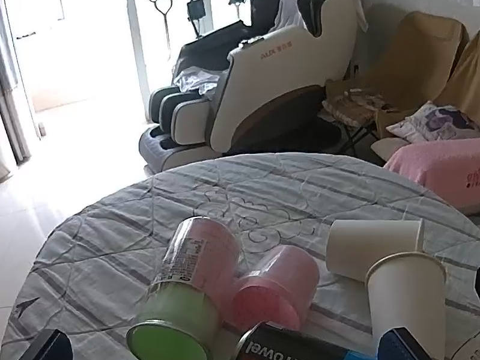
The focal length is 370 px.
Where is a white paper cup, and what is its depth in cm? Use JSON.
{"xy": [355, 242], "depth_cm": 31.7}
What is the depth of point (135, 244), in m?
0.418
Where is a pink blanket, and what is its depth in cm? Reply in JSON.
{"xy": [472, 172], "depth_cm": 84.1}
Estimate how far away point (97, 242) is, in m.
0.425
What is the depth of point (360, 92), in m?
1.848
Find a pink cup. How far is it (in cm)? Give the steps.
Location: (279, 291)
Opposite edges: (240, 279), (311, 302)
Apparent size = √((311 − 240)² + (302 − 279)²) = 75 px
Real size ≈ 6.0 cm
Distance from the camera = focal length × real size / apparent size = 370 × 6.0 / 75 = 29.6 cm
